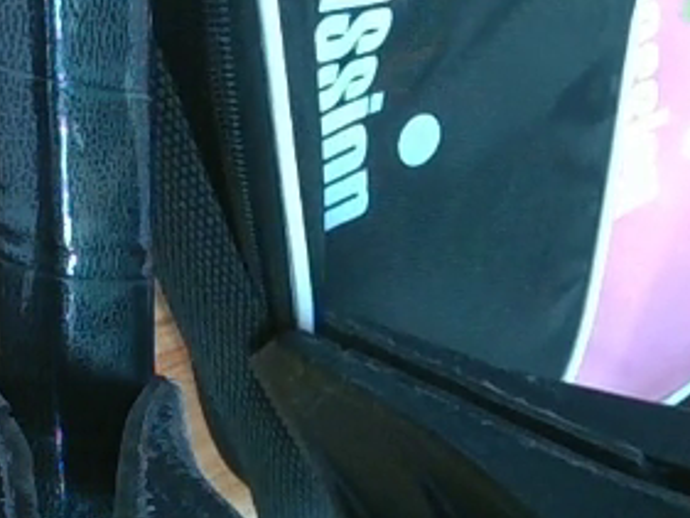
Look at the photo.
Seen from the camera, the black-wrapped racket handle seen at [52, 92] lies at a depth of 0.121 metres.
The camera's distance to pixel [288, 101] comes out to 0.176 metres.
As for pixel [372, 187] and pixel [273, 106], the farther away is pixel [372, 187].
Measured point to point, pixel [372, 187] and pixel [259, 313] are 0.036 metres apart.
